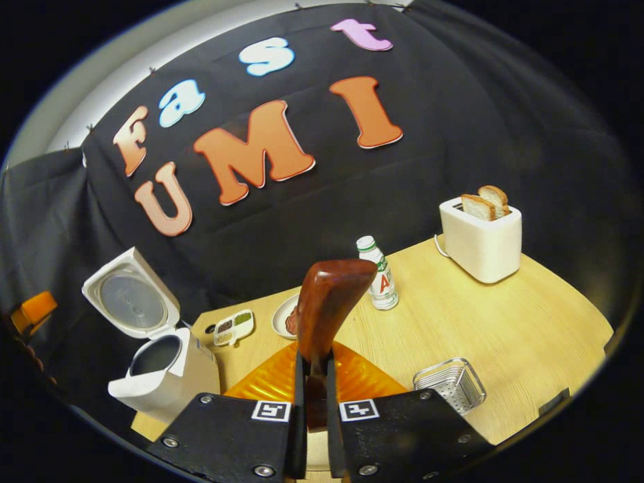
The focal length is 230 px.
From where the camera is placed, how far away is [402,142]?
636 millimetres

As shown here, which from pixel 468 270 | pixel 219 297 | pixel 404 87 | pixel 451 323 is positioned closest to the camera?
pixel 451 323

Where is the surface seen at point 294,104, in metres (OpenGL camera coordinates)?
(-0.082, 0.512, -0.589)

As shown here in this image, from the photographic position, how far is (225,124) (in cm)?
61.2

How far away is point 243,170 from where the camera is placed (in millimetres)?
681

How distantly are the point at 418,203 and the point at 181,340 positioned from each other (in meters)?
0.84

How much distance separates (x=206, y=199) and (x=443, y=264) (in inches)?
32.49

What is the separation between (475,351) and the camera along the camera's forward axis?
258mm

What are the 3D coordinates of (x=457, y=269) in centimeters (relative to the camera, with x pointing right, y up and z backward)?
(35.4, -8.0, -49.1)

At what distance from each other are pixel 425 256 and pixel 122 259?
78.8cm

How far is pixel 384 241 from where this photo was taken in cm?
77.6

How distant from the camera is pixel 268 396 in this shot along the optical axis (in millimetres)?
71

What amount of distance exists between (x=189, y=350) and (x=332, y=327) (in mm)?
415

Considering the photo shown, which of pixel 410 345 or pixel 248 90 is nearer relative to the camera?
pixel 410 345

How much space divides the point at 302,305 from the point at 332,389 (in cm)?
4.7

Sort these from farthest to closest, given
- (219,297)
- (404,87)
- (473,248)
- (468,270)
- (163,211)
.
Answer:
(219,297) → (163,211) → (404,87) → (468,270) → (473,248)

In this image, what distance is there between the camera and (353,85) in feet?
1.83

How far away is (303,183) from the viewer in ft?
2.29

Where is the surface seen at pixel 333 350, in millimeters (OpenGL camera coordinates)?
(8, -73, -116)

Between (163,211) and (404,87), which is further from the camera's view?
(163,211)

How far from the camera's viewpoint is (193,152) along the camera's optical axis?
650 millimetres

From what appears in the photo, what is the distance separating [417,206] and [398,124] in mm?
335

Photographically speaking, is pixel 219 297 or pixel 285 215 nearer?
pixel 285 215
